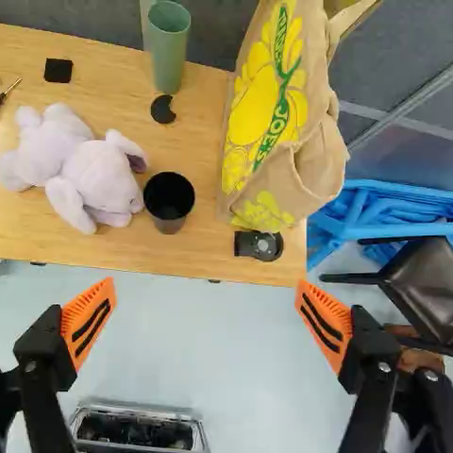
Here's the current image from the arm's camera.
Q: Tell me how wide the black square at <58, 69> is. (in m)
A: 0.067 meters
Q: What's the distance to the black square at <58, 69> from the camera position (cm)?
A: 56.0 centimeters
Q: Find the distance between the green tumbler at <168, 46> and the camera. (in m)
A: 0.471 meters
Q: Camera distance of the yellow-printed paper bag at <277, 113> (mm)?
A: 408 millimeters
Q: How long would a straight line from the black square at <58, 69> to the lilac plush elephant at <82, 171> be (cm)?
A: 41.3 centimeters
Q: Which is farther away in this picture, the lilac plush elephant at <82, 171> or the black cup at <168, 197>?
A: the black cup
